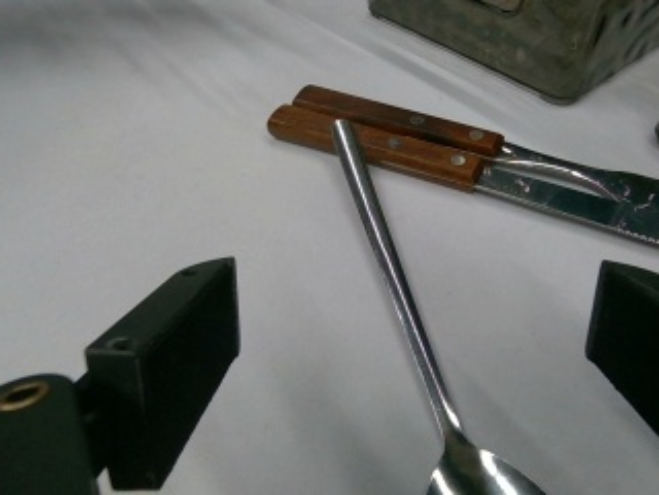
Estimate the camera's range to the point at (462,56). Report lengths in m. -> The point at (462,56) sits about 0.235 metres away.
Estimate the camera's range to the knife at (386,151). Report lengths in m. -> The knife at (386,151) sits about 0.181 metres away.
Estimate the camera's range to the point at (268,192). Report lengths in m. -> The point at (268,192) sits about 0.189 metres away.
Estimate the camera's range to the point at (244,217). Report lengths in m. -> The point at (244,217) sits about 0.181 metres away.
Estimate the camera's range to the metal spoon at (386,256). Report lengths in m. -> The metal spoon at (386,256) sits about 0.157 metres away.
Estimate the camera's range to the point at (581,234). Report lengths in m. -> The point at (581,234) sits about 0.153 metres away.
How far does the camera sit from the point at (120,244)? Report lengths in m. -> 0.181 metres.
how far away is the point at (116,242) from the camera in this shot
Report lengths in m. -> Approximately 0.182 metres.
